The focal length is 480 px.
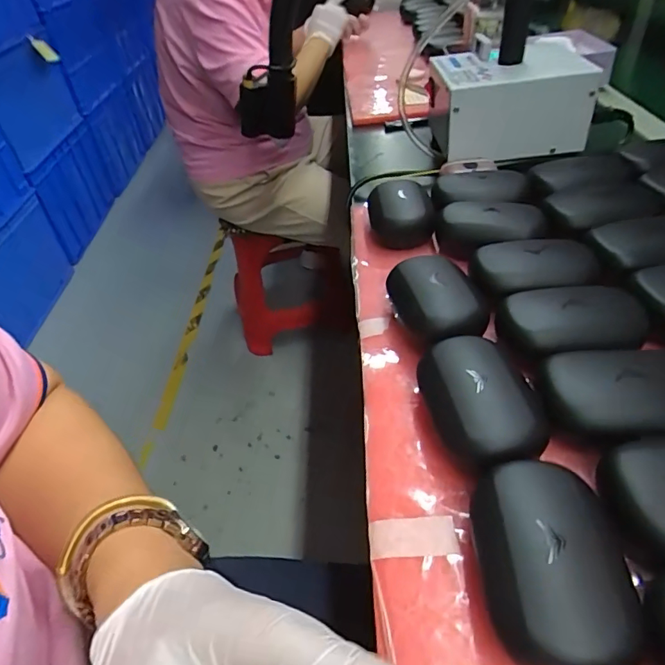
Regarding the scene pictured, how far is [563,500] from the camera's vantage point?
21.0 centimetres

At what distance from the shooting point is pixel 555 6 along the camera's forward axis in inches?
41.87

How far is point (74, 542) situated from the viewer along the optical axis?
0.702 feet

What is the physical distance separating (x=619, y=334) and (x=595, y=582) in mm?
153

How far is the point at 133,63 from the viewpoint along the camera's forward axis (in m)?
2.301

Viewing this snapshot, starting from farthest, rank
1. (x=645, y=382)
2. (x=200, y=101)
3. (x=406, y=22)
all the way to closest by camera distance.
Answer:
(x=406, y=22), (x=200, y=101), (x=645, y=382)

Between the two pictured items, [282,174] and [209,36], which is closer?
[209,36]

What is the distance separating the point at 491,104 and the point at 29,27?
73.36 inches

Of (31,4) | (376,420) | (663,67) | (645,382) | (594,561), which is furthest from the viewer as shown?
(31,4)

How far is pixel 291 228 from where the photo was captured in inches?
43.06

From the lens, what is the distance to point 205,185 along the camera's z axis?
1.062 metres

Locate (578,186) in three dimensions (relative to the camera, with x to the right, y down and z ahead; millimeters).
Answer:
(213, -127, 415)

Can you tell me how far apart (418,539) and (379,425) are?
0.073 metres

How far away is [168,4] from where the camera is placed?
846 millimetres

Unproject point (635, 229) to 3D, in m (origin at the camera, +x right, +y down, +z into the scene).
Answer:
(0.223, -0.076, 0.353)

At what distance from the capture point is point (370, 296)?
15.44 inches

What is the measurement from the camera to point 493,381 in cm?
26.4

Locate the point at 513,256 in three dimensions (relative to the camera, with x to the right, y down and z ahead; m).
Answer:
(0.131, -0.055, 0.345)

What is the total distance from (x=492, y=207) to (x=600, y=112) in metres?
0.230

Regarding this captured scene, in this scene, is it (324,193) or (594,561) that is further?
(324,193)

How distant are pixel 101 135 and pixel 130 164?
17.4 centimetres

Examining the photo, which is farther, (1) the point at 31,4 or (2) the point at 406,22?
(1) the point at 31,4

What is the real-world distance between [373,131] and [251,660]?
2.155 feet
